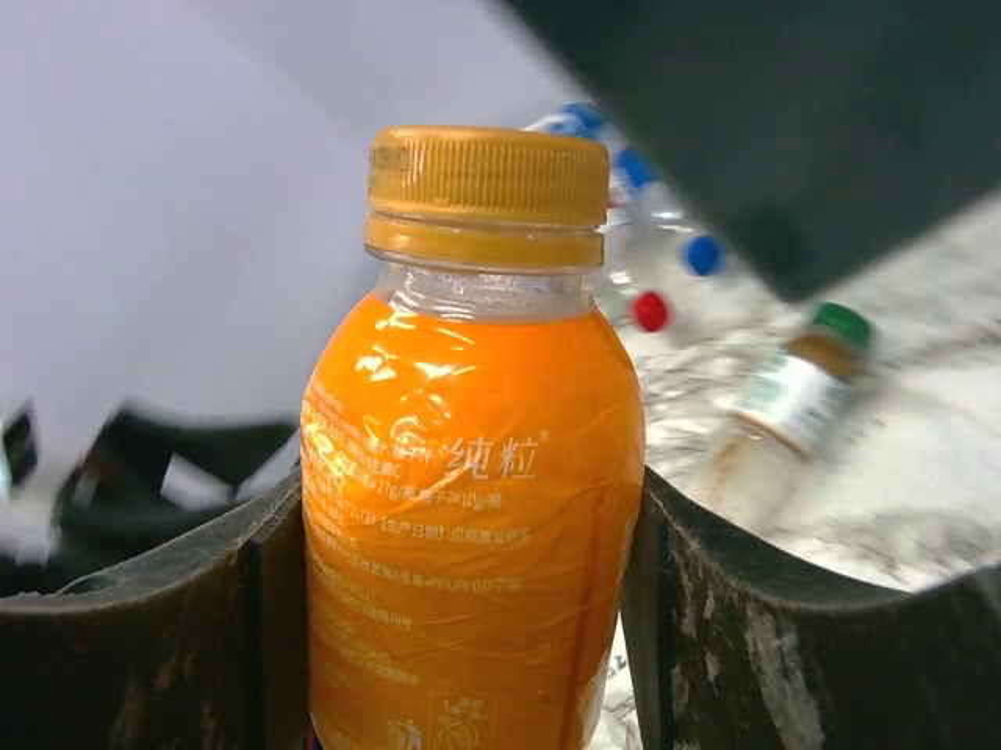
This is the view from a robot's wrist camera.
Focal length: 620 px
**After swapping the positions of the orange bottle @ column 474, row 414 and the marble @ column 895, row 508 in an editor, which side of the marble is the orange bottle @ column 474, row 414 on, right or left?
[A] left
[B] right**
[B] right

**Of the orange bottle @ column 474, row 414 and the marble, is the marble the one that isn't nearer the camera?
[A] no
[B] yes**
[B] yes

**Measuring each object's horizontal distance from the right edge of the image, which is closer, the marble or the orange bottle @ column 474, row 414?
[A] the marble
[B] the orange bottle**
[A] the marble

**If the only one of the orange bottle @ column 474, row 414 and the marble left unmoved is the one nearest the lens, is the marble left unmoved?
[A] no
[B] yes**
[A] no

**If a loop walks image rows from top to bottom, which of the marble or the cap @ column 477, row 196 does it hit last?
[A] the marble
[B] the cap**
[A] the marble

